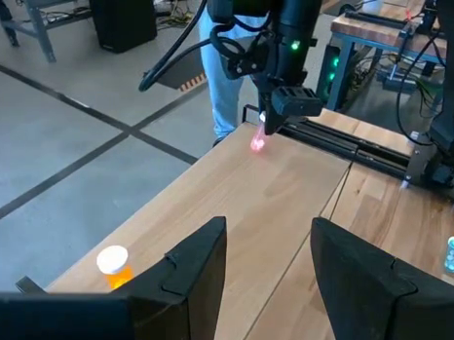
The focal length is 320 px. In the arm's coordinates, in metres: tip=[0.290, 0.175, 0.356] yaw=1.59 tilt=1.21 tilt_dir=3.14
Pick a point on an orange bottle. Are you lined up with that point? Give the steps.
Orange bottle: at (114, 265)
Spot straight below the gripper: below the picture
Gap right in the picture ≈ -0.119 m
Gap up in the picture ≈ 0.089 m
Picture right, in the arm's axes = (cos(yaw), sin(yaw)) = (cos(1.59), sin(1.59)) = (-0.019, 1.000)
Picture up, in the arm's axes = (-sin(yaw), cos(yaw)) = (-1.000, -0.019)
Move = gap right × picture right + gap up × picture up = -0.119 × (-0.019, 1.000) + 0.089 × (-1.000, -0.019) = (-0.087, -0.121) m
Target = tip + move = (0.290, 0.175) + (-0.087, -0.121) = (0.203, 0.054) m
Distance to move = √((-0.087)² + (-0.121)²) = 0.149 m
Lined up (within 0.02 m)? 0.149 ≥ 0.02, so no
